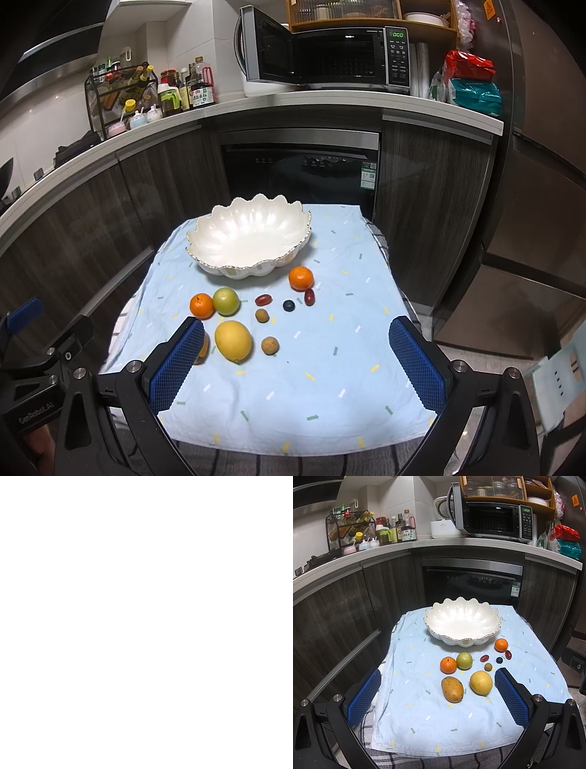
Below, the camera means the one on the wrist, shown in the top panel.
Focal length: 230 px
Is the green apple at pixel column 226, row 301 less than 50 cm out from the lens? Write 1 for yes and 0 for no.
1

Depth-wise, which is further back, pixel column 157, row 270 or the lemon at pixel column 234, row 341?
Pixel column 157, row 270.

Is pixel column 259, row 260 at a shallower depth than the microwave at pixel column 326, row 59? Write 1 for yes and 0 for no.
1

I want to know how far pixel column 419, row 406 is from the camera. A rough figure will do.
About 22 cm.

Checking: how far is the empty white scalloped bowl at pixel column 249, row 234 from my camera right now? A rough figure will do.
About 56 cm.

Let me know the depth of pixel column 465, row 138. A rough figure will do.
About 40 cm.

